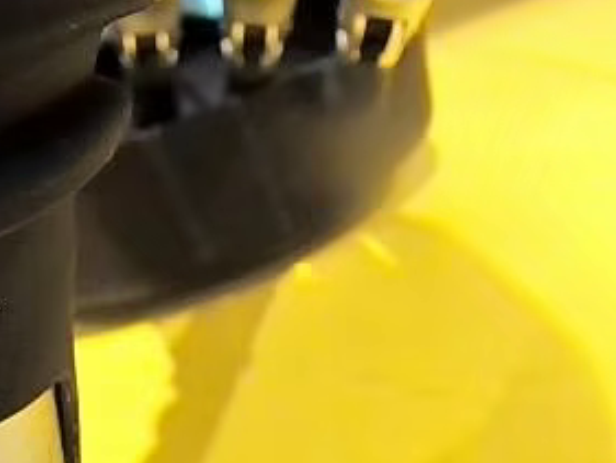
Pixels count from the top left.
| pixel <255, 306> camera depth | 0.183 m |
| viewer distance to pixel <130, 457> | 0.142 m |
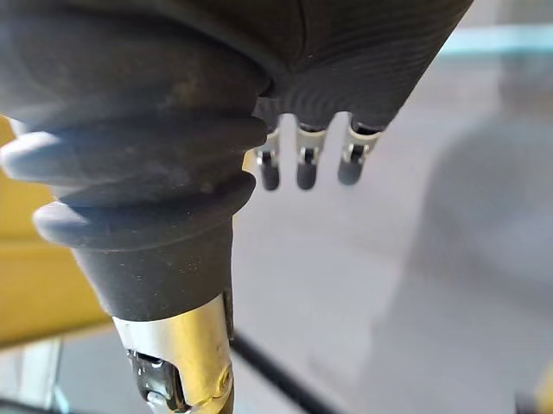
| pixel <362, 63> camera depth | 0.075 m |
| viewer distance to pixel <419, 30> | 0.065 m |
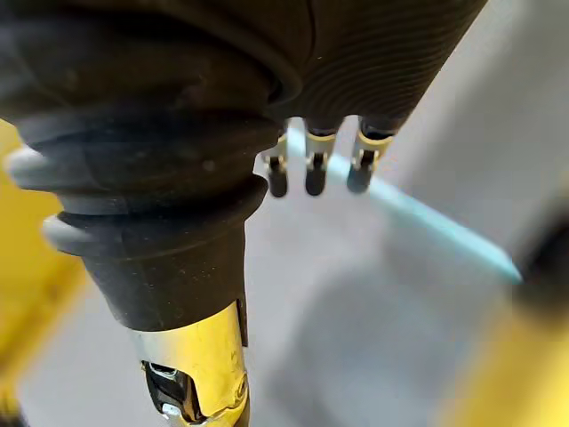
| pixel <218, 286> camera depth | 0.069 m |
| viewer distance to pixel <272, 126> | 0.063 m |
